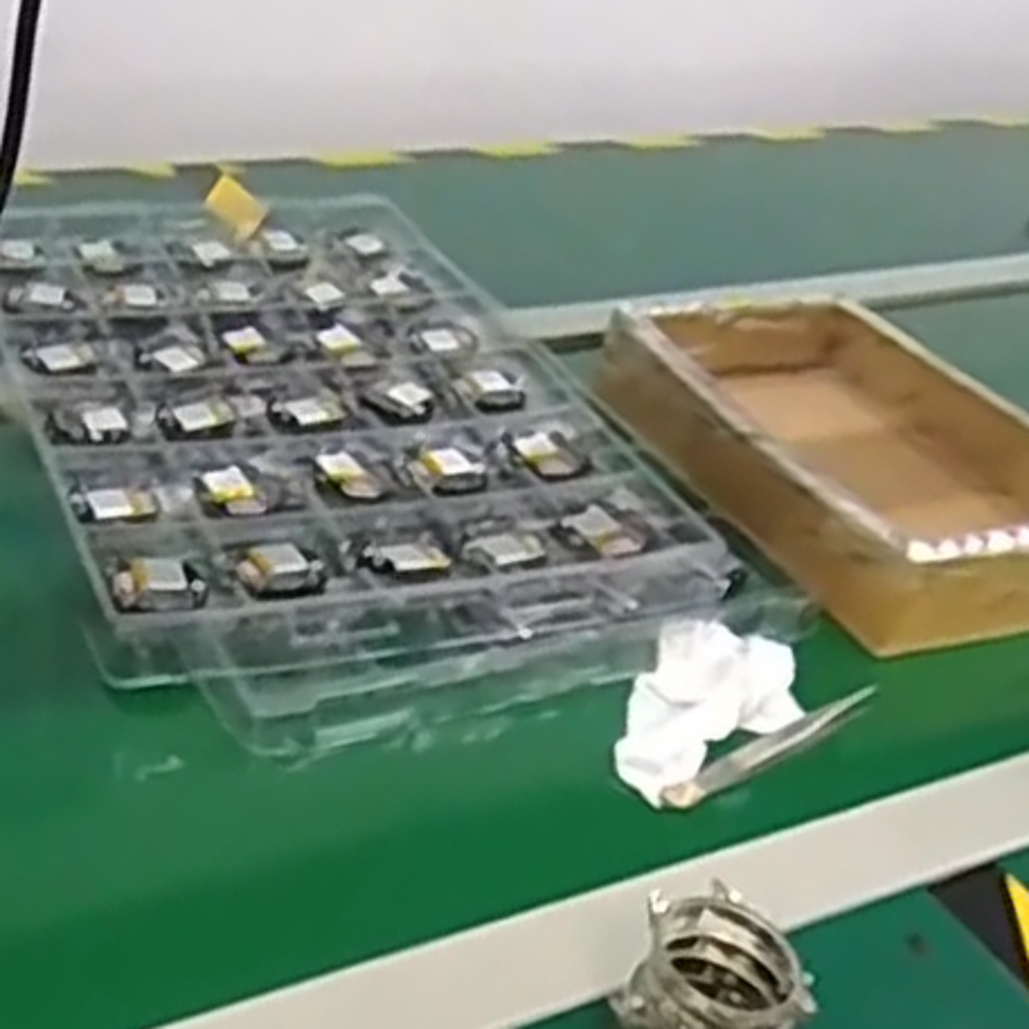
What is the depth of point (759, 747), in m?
0.620
